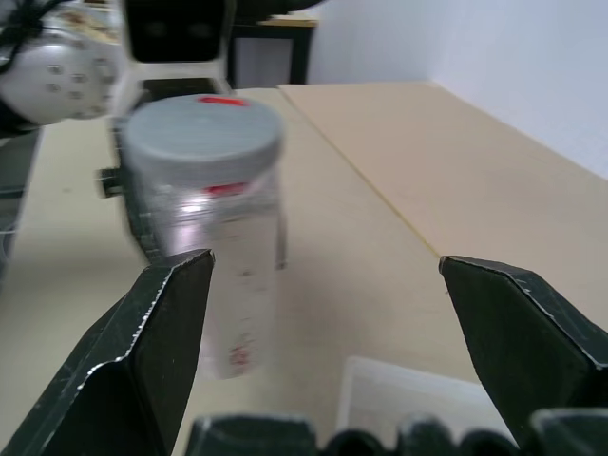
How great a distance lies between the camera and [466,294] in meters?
0.091

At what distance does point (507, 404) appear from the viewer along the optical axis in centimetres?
7.5

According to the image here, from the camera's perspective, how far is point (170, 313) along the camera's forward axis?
7.1cm

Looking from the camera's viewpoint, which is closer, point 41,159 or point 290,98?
point 41,159

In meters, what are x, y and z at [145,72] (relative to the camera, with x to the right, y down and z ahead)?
(-0.066, -0.066, 0.159)

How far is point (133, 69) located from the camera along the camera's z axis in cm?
15.7

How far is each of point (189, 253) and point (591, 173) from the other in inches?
28.30

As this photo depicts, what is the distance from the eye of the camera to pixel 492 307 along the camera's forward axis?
80mm

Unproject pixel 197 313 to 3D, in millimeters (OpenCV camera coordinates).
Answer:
(-24, 20, 89)

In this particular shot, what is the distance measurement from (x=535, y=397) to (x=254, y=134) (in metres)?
0.095

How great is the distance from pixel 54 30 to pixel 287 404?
0.261 m

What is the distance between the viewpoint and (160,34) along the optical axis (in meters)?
0.148

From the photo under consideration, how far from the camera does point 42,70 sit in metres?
0.213

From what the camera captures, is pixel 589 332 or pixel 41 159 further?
pixel 41 159

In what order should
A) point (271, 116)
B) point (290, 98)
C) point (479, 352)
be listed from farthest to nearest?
point (290, 98) → point (271, 116) → point (479, 352)

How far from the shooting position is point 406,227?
1.372 ft

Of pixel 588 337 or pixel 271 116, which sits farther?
pixel 271 116

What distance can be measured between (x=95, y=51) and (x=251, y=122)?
155mm

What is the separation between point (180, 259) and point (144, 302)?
0.020 metres

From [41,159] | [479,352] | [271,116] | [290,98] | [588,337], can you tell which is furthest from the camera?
[290,98]

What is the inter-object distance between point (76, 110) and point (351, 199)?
0.981ft

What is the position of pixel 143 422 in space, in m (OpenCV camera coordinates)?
(-0.026, 0.033, 0.062)

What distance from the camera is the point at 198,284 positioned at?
0.297 feet
